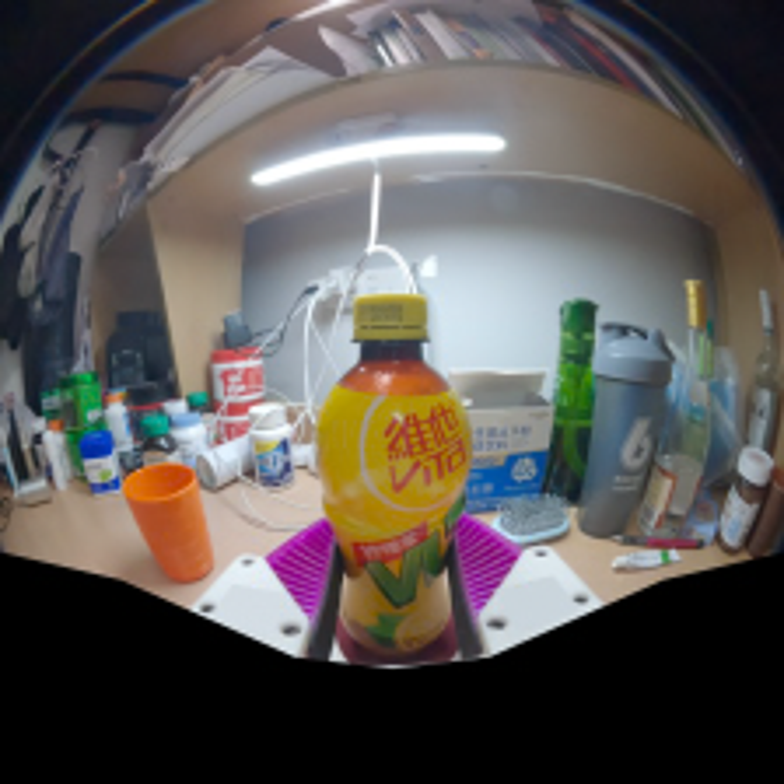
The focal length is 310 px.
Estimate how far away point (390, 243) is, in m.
0.53
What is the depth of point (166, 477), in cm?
21.3
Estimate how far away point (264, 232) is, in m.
0.60
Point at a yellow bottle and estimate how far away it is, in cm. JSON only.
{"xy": [393, 435], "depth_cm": 8.3}
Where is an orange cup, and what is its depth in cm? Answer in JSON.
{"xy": [166, 498], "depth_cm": 16.4}
